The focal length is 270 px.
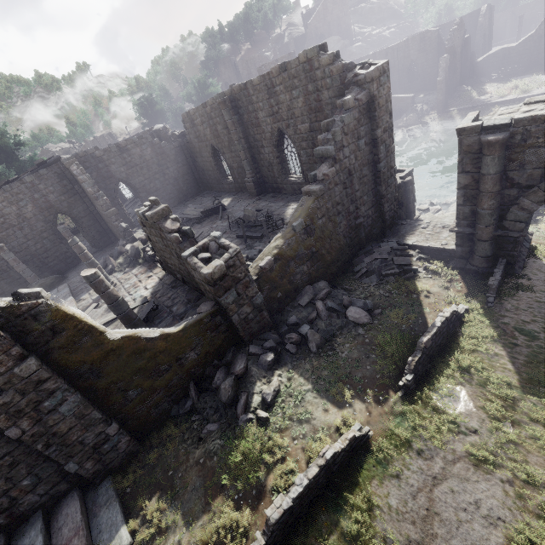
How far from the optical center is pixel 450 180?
24484 millimetres

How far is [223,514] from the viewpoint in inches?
246

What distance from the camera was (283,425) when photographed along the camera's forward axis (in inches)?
299

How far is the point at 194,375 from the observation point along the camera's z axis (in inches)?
358

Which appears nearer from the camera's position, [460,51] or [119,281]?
[119,281]

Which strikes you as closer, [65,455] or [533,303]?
[65,455]

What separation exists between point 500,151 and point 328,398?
361 inches

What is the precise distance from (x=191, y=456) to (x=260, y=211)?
546 inches

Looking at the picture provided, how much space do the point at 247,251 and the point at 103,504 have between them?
31.1 ft

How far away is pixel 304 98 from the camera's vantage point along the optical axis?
13680mm

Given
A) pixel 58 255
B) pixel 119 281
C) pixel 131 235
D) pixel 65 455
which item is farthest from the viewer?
pixel 58 255

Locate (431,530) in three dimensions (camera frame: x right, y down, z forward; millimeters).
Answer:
(2916, 4730, 5004)

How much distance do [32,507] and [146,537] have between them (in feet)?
10.9

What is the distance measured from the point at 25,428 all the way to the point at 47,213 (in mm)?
20350

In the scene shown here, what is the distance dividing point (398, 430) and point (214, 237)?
747 cm

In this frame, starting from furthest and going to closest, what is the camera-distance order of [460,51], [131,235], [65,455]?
1. [460,51]
2. [131,235]
3. [65,455]

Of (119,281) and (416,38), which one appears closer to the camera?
(119,281)

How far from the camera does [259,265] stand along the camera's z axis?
993 cm

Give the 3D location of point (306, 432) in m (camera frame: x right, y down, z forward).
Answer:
(0.92, 4.26, 7.27)

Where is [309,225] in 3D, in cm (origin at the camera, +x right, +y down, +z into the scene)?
(150, -192, 1105)

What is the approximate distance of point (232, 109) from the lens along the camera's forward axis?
57.1 feet

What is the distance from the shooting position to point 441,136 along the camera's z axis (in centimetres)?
3173

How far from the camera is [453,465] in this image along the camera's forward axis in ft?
18.7
